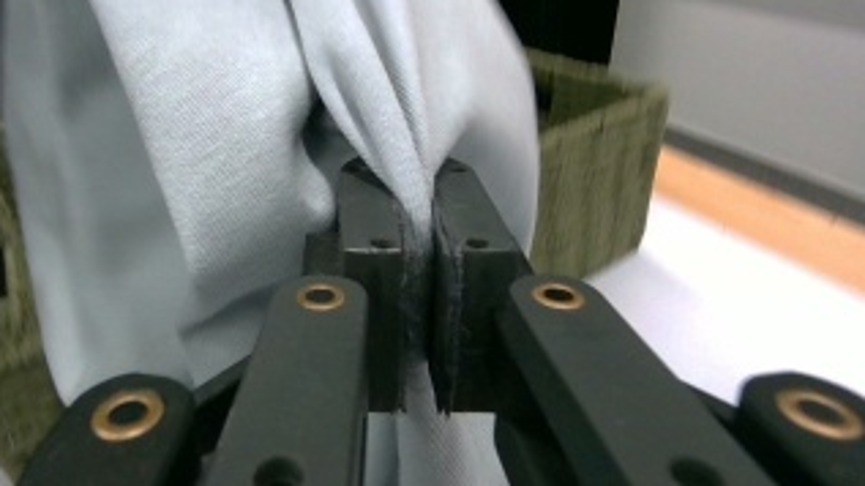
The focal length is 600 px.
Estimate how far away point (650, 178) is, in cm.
36.9
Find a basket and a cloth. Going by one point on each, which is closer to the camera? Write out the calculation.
Basket: at (596, 192), depth ≈ 34.6 cm
Cloth: at (252, 25), depth ≈ 9.7 cm
Compare the depths: 9.7 < 34.6
Closer to the camera: cloth
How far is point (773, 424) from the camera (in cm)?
5.3
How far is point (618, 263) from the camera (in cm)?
39.1
